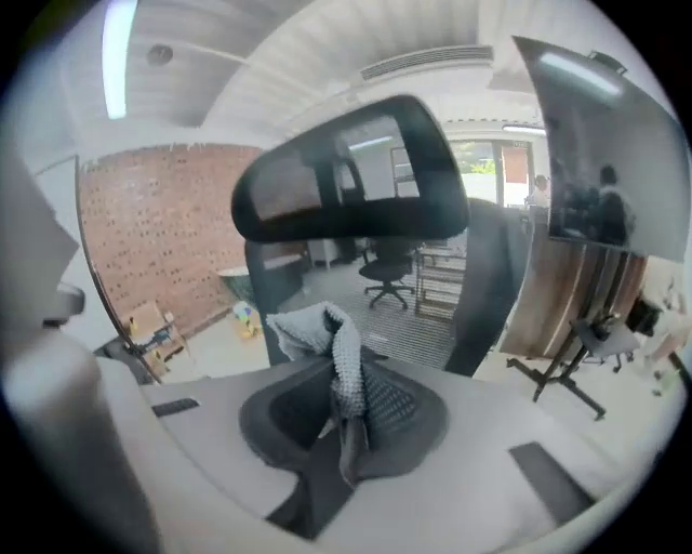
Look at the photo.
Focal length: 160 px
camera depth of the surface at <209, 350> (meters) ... 1.355
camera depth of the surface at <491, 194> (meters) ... 2.615
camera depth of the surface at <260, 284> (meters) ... 0.355
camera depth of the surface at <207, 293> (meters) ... 1.749
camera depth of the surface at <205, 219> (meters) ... 1.658
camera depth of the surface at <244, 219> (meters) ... 0.255
